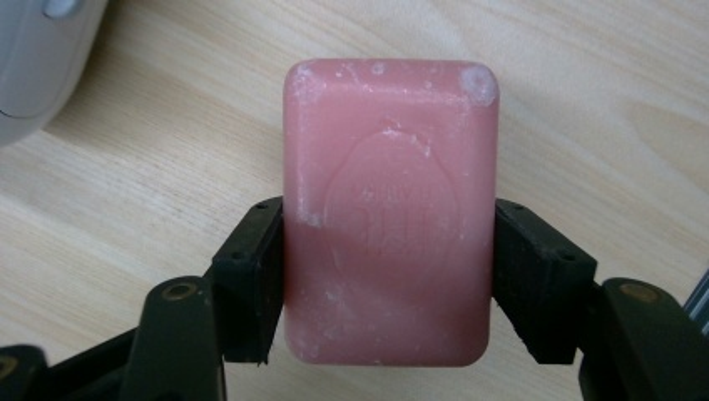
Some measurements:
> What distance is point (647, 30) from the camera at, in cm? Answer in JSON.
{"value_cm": 13.0}
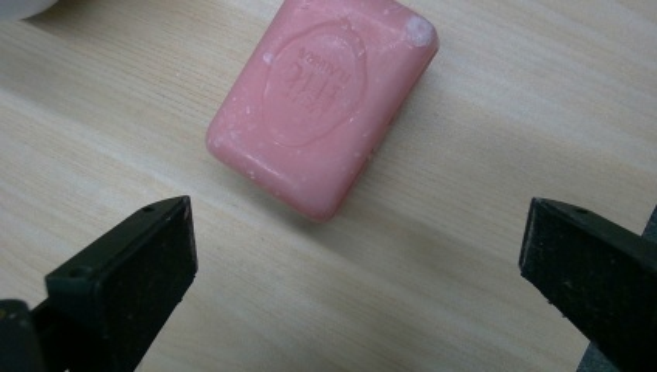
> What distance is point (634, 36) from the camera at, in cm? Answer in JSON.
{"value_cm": 12.5}
